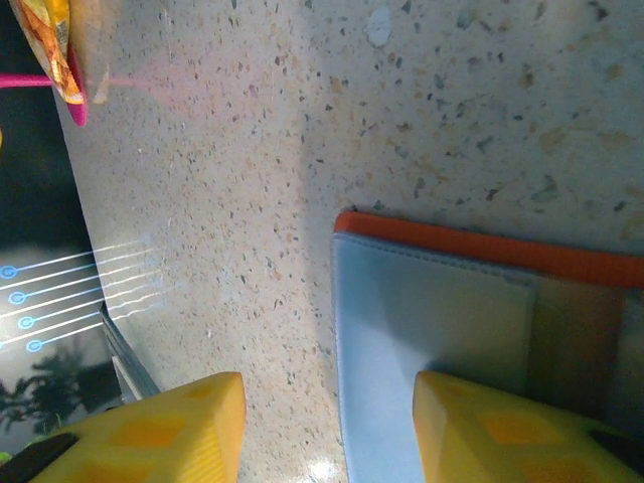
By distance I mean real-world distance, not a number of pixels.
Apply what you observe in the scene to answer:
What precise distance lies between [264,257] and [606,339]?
11.4cm

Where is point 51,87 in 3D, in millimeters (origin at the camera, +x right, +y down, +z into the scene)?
(-319, -186, 458)

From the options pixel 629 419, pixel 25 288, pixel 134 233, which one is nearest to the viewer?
pixel 629 419

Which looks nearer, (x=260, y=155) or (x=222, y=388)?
(x=222, y=388)

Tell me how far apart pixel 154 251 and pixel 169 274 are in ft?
0.08

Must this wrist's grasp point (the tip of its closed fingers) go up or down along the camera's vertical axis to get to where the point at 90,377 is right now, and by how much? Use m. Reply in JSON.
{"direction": "down", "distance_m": 0.164}

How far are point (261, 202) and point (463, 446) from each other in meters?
0.11

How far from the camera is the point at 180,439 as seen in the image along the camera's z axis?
0.06 m

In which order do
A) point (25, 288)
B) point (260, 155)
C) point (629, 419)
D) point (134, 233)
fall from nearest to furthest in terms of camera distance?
1. point (629, 419)
2. point (260, 155)
3. point (134, 233)
4. point (25, 288)

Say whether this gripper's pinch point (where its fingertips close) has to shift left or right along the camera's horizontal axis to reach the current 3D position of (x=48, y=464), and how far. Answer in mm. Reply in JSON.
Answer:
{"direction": "left", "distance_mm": 41}

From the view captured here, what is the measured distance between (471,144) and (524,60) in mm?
17

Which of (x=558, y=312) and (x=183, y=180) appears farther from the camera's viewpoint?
(x=183, y=180)

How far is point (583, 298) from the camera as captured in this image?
0.215 feet

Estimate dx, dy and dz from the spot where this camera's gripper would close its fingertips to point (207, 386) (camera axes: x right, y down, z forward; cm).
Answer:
(-2.6, -0.5, -1.1)

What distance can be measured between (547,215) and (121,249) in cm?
35.9

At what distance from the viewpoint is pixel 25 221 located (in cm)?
48.0

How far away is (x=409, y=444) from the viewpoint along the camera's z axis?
107 mm

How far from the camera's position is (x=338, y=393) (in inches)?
5.05

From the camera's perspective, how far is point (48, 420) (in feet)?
1.85

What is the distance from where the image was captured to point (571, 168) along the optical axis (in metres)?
0.07

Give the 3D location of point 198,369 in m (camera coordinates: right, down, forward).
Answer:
(-0.083, 0.083, 0.262)

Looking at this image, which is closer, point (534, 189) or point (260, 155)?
point (534, 189)

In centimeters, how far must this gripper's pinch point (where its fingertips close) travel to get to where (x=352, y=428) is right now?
4.1

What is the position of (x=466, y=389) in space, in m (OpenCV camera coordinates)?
(0.028, 0.029, 0.078)

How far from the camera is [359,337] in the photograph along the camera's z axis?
110 millimetres

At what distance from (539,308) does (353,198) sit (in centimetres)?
5.4

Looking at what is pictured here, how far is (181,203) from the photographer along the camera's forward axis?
0.21 m
